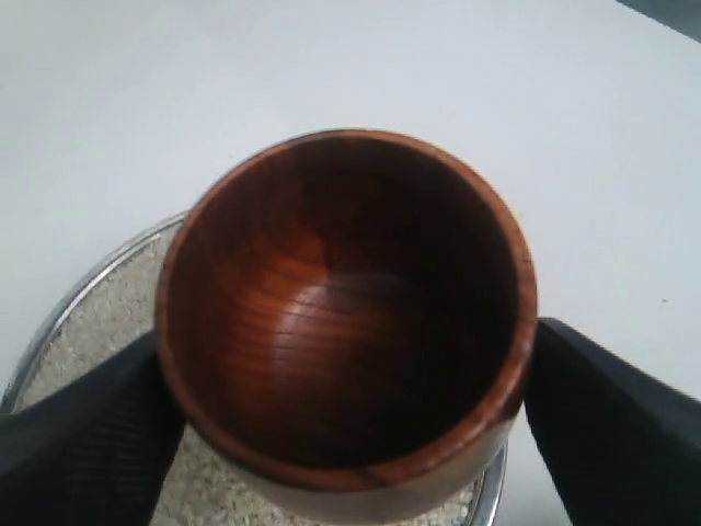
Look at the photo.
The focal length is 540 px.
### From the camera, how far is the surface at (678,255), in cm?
29.4 centimetres.

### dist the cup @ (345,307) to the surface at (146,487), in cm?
6.3 centimetres.

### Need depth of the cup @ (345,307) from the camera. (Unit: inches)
5.6 inches.

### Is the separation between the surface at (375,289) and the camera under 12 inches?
Yep.

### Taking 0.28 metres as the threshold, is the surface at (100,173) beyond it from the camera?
Yep.

